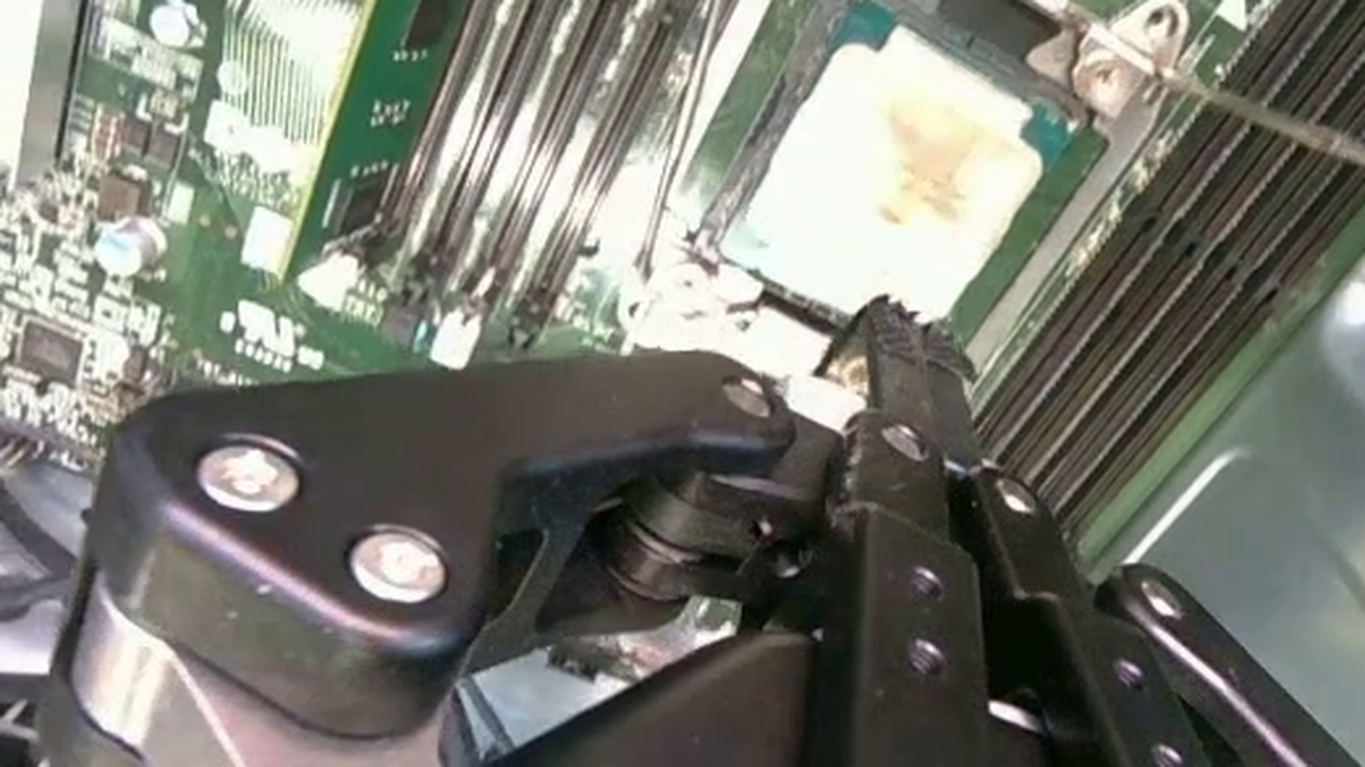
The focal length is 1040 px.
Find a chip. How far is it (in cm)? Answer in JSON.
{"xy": [905, 163], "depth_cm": 18.4}
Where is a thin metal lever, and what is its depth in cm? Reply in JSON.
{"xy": [1298, 134], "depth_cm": 18.9}
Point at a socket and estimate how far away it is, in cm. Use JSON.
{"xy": [776, 100], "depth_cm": 18.4}
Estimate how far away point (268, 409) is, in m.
0.075
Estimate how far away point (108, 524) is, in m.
0.064
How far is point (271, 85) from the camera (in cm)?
18.3
